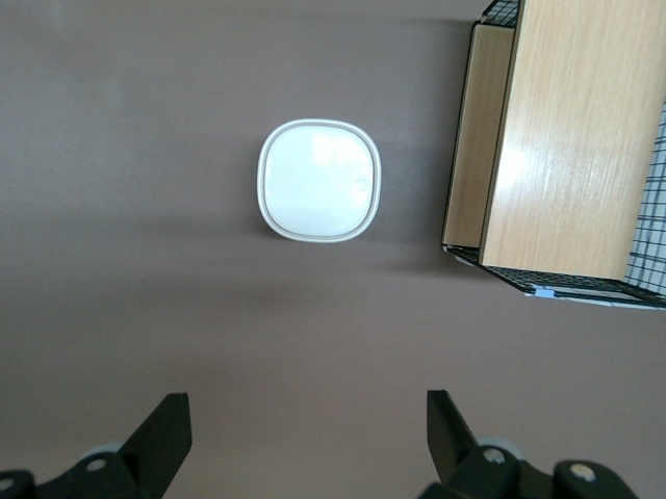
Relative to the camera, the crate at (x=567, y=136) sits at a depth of 39.6 cm.
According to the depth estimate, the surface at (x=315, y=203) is 42.8 cm from the camera.
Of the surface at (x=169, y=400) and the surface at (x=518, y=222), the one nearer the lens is the surface at (x=169, y=400).
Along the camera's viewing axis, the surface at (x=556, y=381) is 61.4 cm out.
